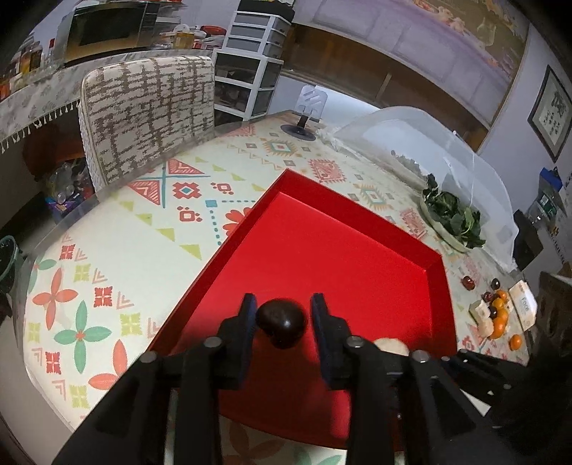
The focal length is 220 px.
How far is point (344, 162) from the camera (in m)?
0.412
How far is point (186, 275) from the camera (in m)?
0.158
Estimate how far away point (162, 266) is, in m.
0.155
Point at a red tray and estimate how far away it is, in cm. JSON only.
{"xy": [304, 239], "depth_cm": 22.0}
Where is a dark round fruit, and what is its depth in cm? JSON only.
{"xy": [281, 318], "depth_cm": 10.5}
